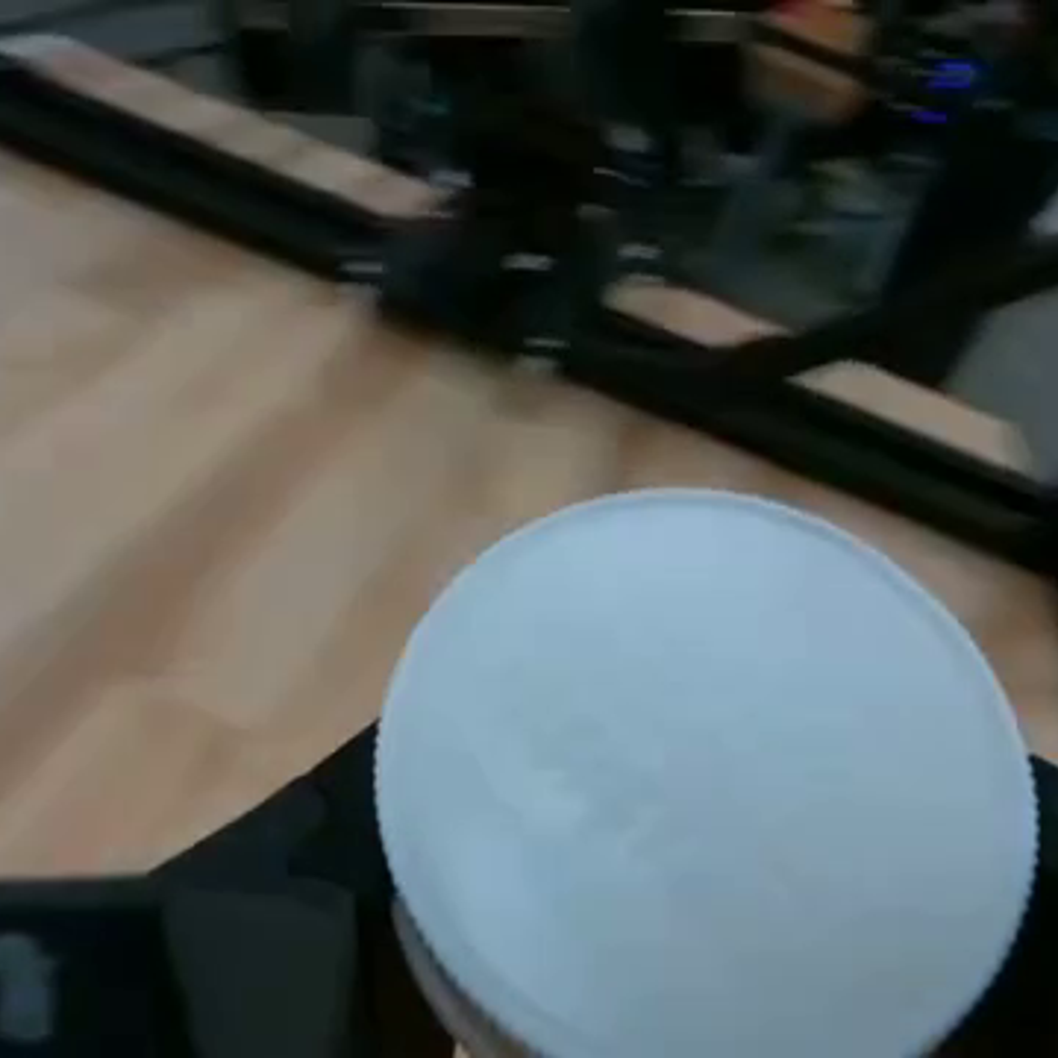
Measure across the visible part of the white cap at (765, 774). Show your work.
Real size ≈ 4.5 cm
Edge pixels: (377, 774), (1030, 774)
Size in the image = 1030 - 377 = 653 px
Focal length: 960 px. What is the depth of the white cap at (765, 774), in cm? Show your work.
Distance from the camera = focal length × real size / size in the image = 960 × 4.5 / 653 = 6.6 cm
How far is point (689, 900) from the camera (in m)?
0.063
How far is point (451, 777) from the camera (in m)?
0.065
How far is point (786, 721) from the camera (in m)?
0.068
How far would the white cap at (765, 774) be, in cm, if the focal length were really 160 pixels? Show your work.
Distance from the camera = focal length × real size / size in the image = 160 × 4.5 / 653 = 1.1 cm
